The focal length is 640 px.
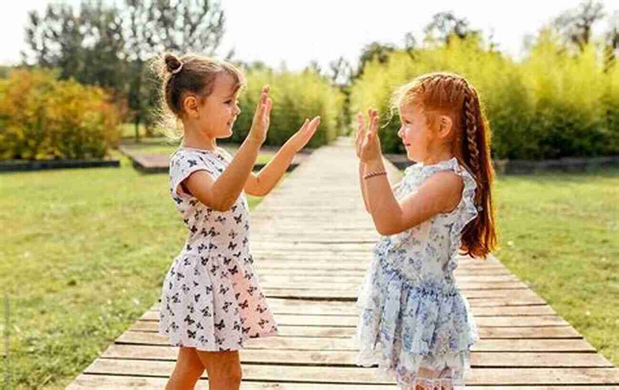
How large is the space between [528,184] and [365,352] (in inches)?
390

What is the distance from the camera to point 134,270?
546cm

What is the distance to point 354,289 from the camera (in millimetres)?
3959

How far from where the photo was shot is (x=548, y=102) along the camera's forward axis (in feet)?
47.0

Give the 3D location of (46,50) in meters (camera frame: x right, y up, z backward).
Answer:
(-16.73, 9.21, -41.00)

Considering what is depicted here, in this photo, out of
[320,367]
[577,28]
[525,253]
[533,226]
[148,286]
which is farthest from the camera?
[577,28]

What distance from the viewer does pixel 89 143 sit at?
16.8 meters

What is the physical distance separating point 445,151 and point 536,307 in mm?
1952

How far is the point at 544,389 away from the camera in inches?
97.7

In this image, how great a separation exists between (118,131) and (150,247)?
13972 millimetres

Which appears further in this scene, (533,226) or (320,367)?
(533,226)

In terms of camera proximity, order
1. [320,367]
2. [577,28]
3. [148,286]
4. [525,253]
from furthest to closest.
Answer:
1. [577,28]
2. [525,253]
3. [148,286]
4. [320,367]

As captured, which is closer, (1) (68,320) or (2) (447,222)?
(2) (447,222)

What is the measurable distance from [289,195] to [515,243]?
292 cm

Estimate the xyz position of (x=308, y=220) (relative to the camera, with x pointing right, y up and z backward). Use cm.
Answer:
(-1, -25, -639)

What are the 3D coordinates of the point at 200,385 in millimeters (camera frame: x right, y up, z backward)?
(-434, -763, -2568)

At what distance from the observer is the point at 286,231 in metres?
5.82

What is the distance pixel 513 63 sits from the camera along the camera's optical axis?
1484 centimetres

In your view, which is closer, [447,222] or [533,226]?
[447,222]

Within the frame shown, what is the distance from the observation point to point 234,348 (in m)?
1.94

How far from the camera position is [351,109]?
21.2 m

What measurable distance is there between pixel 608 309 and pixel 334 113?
55.9 ft

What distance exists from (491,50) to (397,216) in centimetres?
1518
